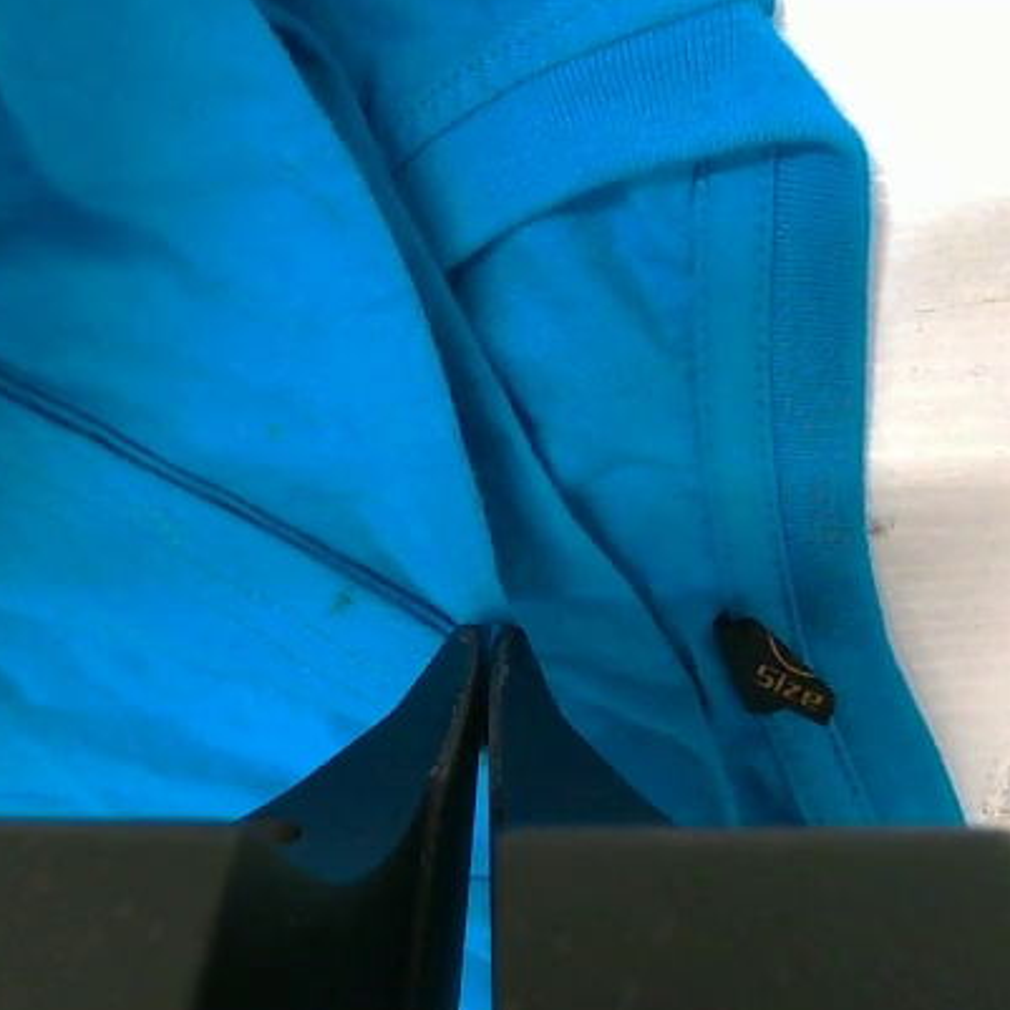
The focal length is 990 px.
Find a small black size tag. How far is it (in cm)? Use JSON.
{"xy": [774, 681], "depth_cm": 15.2}
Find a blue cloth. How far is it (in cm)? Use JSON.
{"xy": [283, 298], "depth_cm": 14.4}
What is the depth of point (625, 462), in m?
0.148
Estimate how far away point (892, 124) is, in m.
0.117
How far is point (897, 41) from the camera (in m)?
0.112
